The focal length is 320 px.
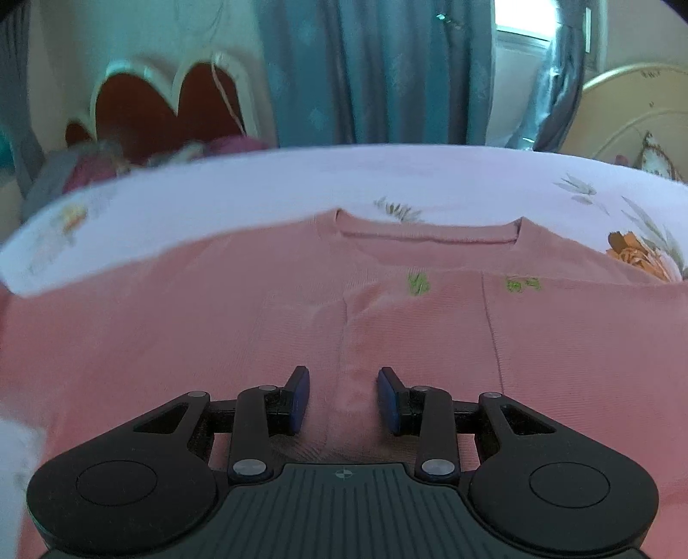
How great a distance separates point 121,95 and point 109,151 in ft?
1.010

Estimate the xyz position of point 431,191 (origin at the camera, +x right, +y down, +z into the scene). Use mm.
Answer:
(94, -105, 304)

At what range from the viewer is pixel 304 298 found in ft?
0.705

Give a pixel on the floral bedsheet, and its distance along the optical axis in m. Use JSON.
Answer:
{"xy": [301, 181], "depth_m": 0.350}

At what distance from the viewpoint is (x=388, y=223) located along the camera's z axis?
10.65 inches

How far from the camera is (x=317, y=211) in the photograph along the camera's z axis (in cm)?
29.8

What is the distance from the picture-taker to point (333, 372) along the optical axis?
0.172m

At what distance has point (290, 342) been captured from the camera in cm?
18.9

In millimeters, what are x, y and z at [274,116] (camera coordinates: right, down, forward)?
(-259, -722, 1141)

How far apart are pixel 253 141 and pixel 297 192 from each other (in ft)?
3.696

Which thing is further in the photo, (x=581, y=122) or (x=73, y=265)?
(x=581, y=122)

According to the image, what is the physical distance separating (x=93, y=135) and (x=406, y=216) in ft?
6.543

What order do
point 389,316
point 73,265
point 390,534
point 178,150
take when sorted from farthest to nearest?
1. point 178,150
2. point 73,265
3. point 389,316
4. point 390,534

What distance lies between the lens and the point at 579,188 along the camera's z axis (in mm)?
285

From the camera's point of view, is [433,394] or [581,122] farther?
[581,122]

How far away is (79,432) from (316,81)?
1.229 metres

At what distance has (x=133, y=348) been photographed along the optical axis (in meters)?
0.195

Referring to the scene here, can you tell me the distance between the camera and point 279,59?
37.53 inches
